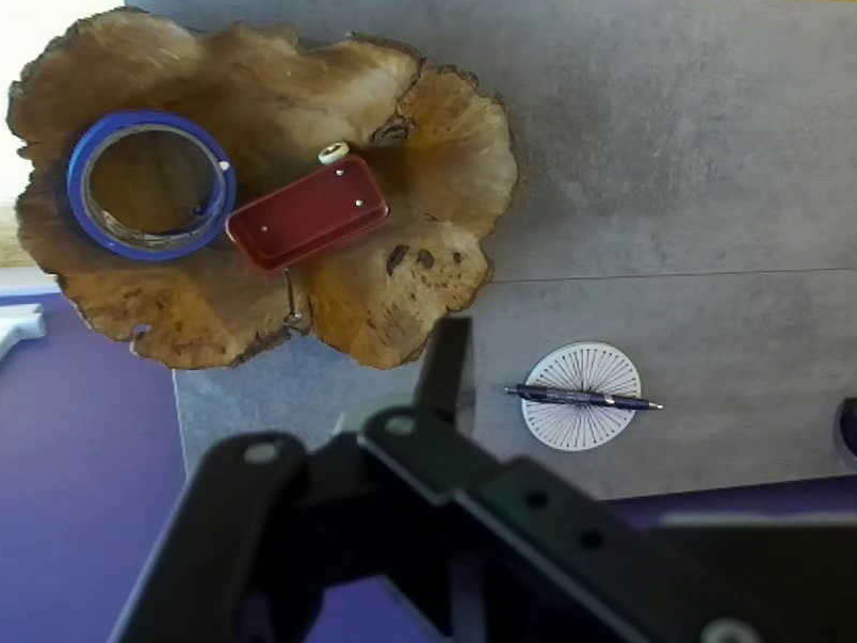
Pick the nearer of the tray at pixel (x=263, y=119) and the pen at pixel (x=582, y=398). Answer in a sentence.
Of the pen at pixel (x=582, y=398) and the tray at pixel (x=263, y=119), the one nearer the lens is the tray.
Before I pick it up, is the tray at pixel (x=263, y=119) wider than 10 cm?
Yes.
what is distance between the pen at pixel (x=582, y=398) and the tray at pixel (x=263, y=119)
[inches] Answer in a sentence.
The pen at pixel (x=582, y=398) and the tray at pixel (x=263, y=119) sit about 13.2 in from each other.
